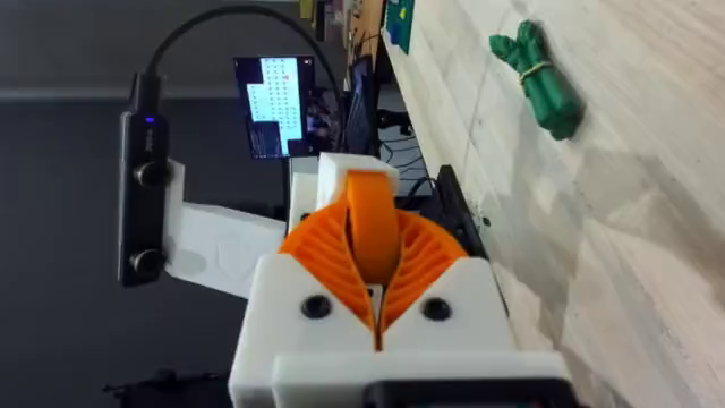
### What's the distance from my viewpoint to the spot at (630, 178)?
~231 millimeters

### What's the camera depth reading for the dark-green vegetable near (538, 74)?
~285 millimeters

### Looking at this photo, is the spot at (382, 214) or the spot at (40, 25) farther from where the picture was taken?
The spot at (40, 25)

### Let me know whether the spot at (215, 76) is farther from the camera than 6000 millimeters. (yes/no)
No

